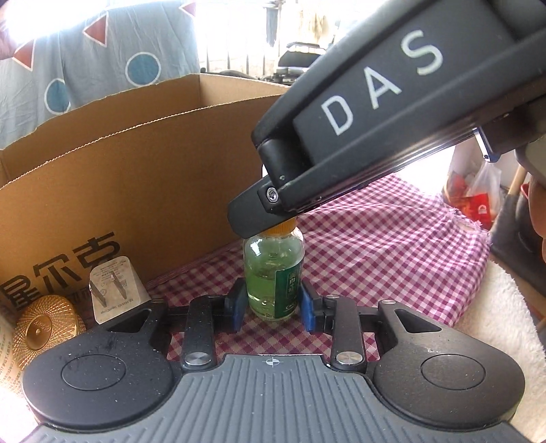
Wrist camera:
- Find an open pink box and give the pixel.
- Open pink box not found.
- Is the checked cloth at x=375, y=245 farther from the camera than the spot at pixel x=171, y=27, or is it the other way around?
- The spot at pixel x=171, y=27.
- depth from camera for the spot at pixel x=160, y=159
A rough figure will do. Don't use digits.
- Five inches.
